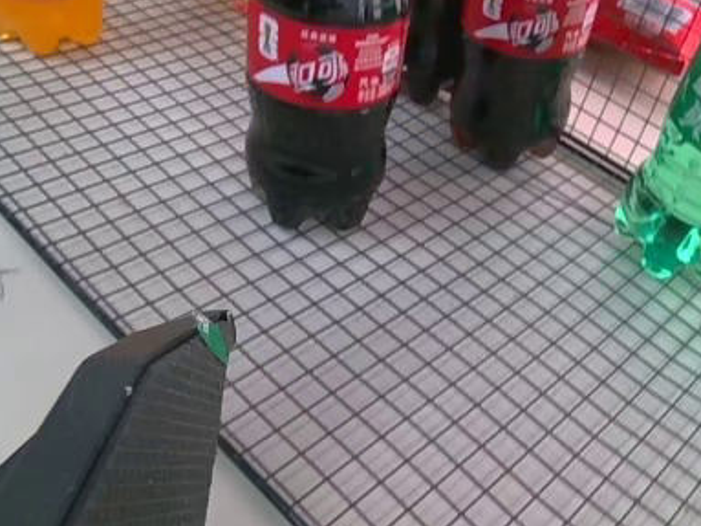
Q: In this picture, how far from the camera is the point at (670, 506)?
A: Looking through the camera, the point at (670, 506) is about 24.3 cm away.
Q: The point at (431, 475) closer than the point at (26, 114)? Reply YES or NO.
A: YES
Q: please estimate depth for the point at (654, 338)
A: Looking through the camera, the point at (654, 338) is about 30.5 cm away.
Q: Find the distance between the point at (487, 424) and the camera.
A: In this image, the depth of the point at (487, 424) is roughly 26.2 cm.
